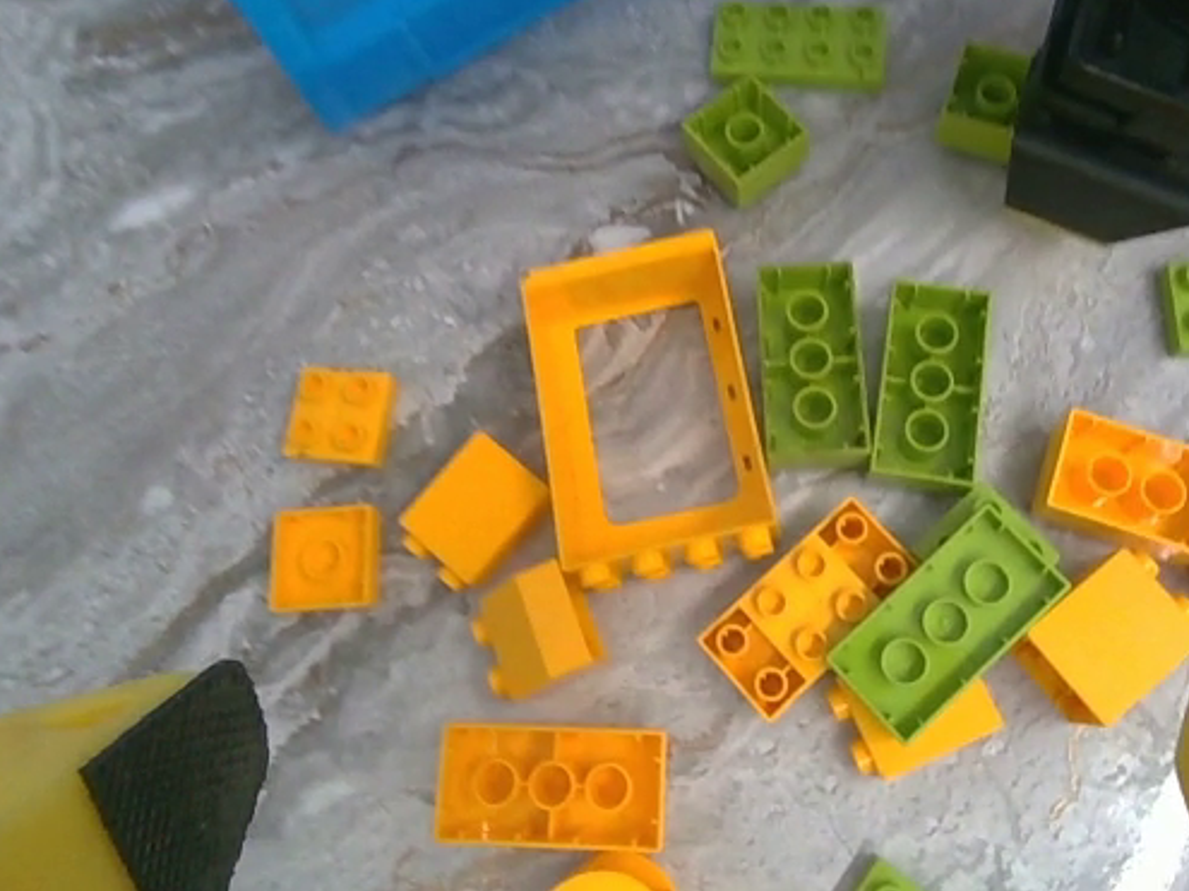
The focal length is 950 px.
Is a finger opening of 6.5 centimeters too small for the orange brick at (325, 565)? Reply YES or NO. NO
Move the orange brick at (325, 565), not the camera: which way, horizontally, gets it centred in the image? right
